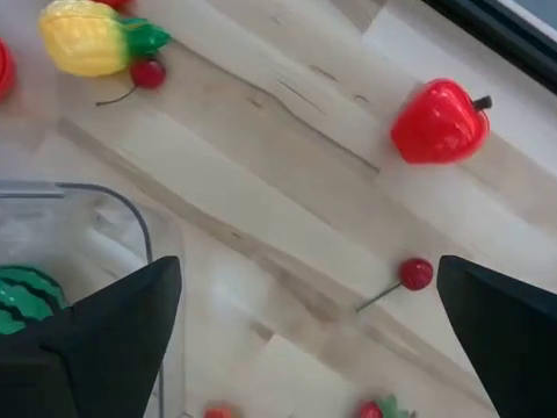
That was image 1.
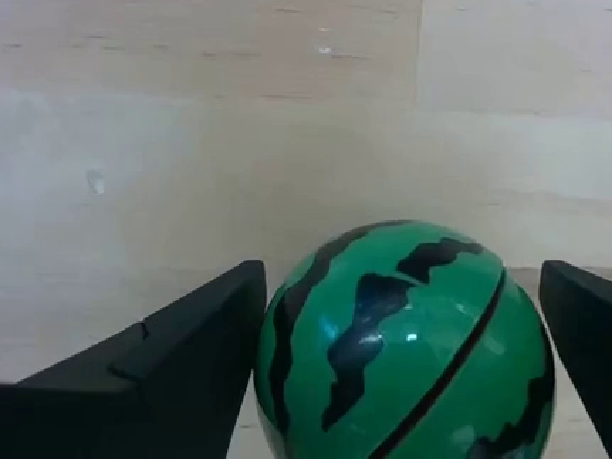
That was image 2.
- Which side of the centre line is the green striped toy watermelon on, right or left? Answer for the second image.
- Right
